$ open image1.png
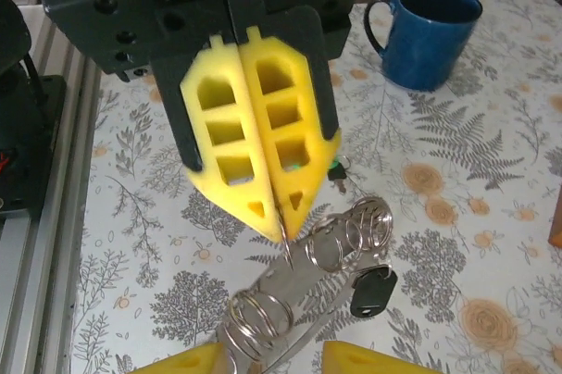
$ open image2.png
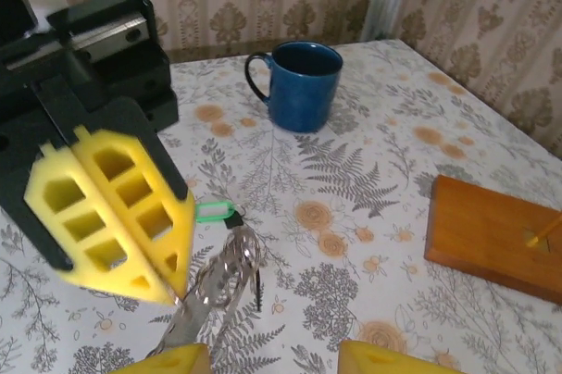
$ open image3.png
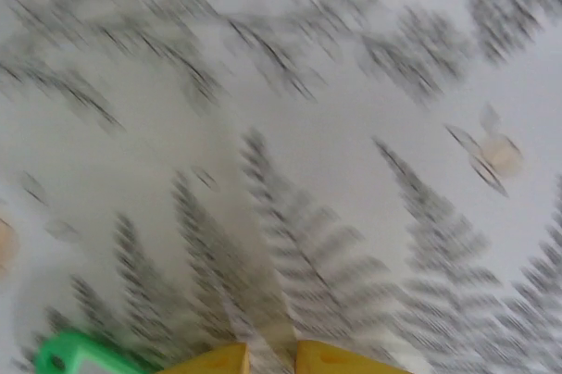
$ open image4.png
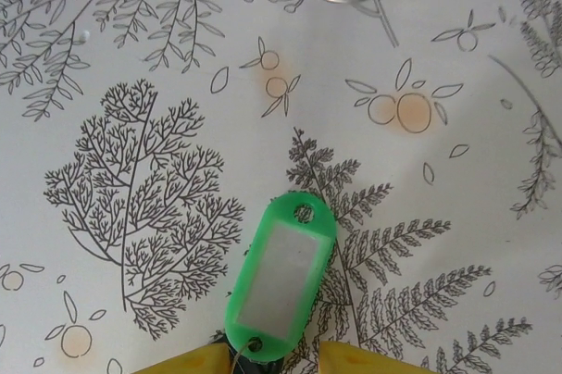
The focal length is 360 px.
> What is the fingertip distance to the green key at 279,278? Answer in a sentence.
The distance separating the green key at 279,278 from the fingertips is 2.1 cm.
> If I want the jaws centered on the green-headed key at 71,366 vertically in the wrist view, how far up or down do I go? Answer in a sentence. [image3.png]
In the wrist view, the vertical jog that puts the tool tip in line with the green-headed key at 71,366 is 0.3 cm down.
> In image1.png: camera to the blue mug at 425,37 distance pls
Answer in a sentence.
The photo places the blue mug at 425,37 at a depth of 37.6 cm.
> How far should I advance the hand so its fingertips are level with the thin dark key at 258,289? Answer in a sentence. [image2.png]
The gripper's remaining advance to be level with the thin dark key at 258,289 is 20.0 cm.
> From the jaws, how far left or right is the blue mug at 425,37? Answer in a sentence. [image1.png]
The side offset from the fingertips to the blue mug at 425,37 works out to 16.5 cm right.
